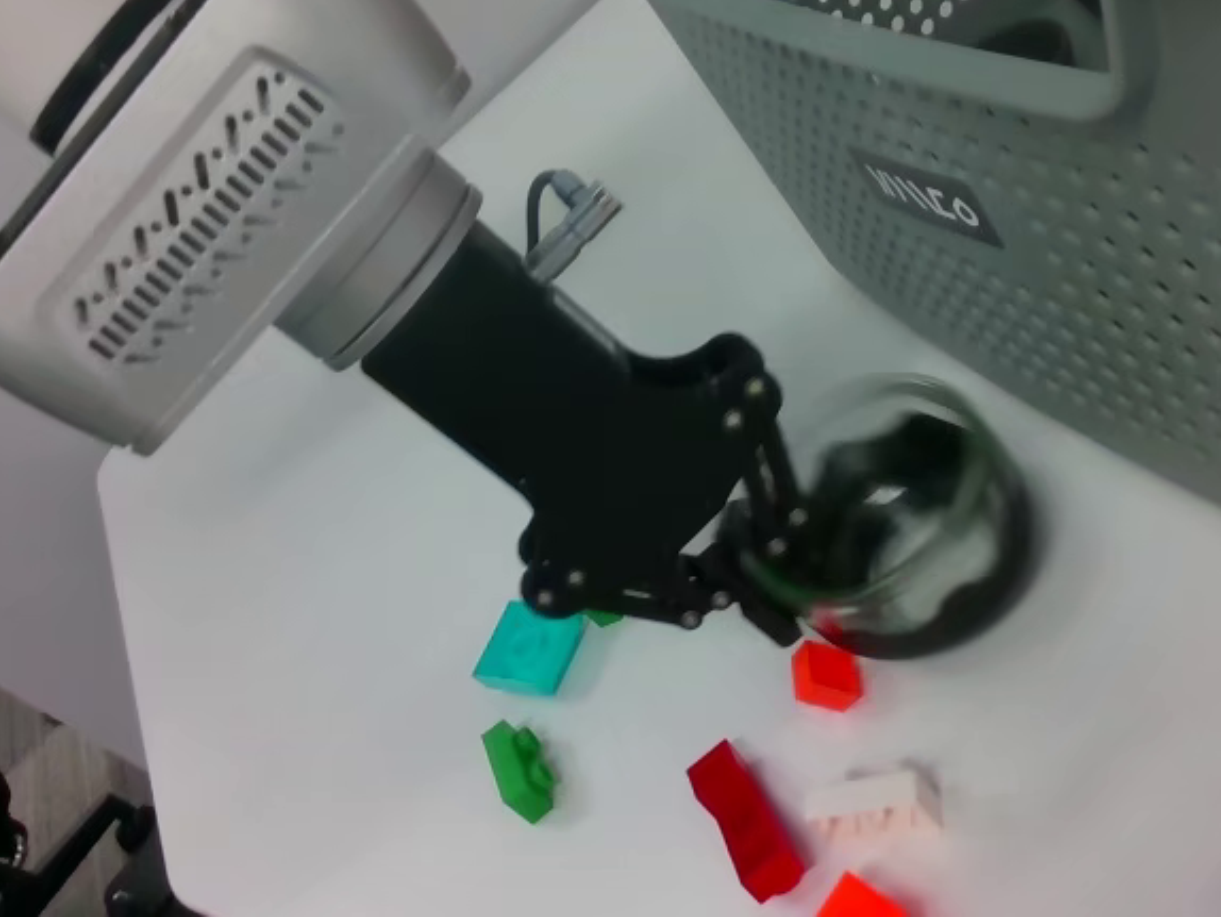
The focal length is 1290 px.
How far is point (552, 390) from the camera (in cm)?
28.3
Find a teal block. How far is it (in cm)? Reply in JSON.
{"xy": [532, 649], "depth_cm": 44.0}
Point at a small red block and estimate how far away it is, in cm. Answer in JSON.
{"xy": [830, 681], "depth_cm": 36.1}
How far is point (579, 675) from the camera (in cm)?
43.4
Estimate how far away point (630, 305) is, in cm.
56.3
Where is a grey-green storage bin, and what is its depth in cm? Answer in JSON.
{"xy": [1094, 226], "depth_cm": 26.4}
